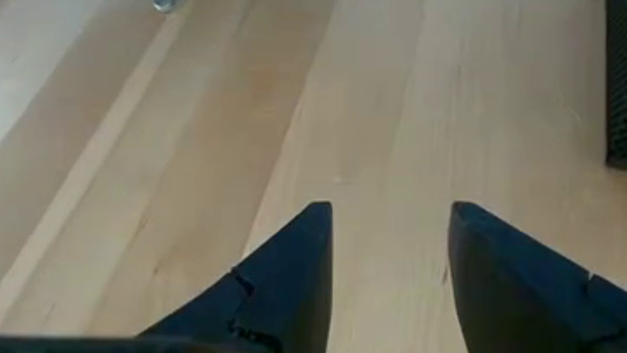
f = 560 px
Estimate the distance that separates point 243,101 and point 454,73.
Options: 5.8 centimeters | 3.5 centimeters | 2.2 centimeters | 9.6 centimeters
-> 9.6 centimeters
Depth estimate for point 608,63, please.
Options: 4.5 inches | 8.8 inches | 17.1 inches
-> 8.8 inches
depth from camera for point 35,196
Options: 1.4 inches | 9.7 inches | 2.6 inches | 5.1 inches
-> 9.7 inches
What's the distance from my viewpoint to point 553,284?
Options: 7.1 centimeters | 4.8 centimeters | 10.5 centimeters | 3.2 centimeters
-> 7.1 centimeters
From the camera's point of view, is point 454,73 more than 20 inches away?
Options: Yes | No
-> No
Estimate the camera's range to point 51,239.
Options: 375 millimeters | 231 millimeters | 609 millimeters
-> 231 millimeters
